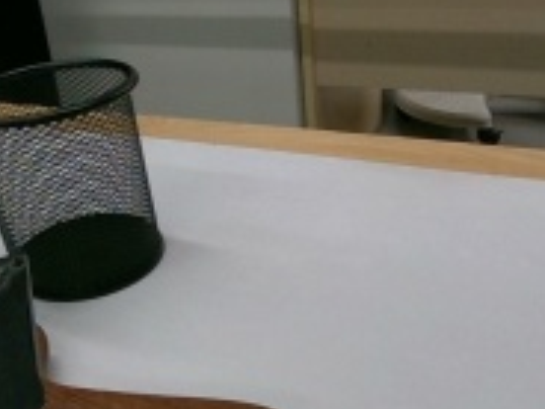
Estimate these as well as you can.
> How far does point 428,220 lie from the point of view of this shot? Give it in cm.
~36.3 cm
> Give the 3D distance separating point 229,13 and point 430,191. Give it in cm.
~126.6 cm
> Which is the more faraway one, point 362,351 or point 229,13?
Point 229,13
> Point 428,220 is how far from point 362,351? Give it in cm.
~11.8 cm
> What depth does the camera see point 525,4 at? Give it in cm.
~131.0 cm
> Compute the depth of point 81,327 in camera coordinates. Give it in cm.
~30.0 cm
